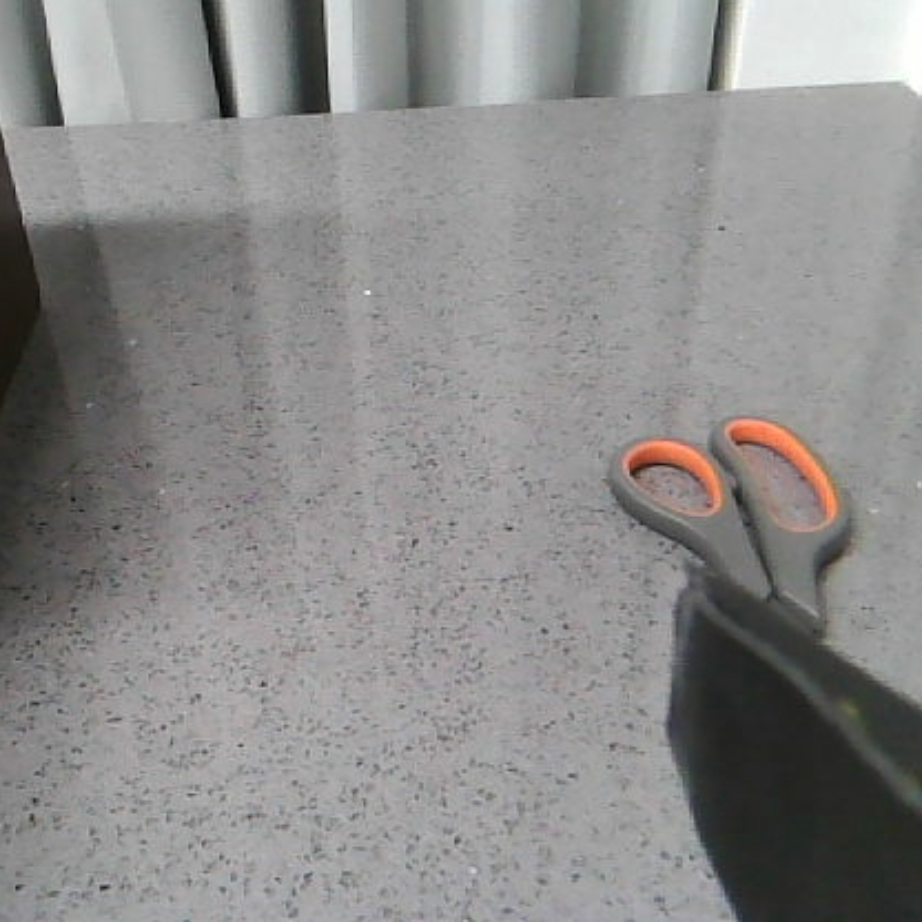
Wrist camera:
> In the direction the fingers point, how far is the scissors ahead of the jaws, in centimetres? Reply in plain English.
That'd be 21.7 cm.
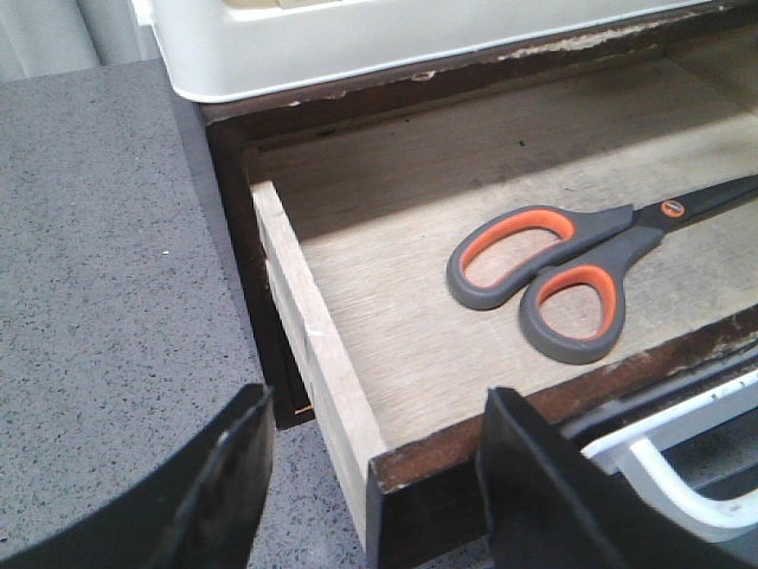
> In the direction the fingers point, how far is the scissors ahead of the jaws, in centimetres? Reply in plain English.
That'd be 14.5 cm.
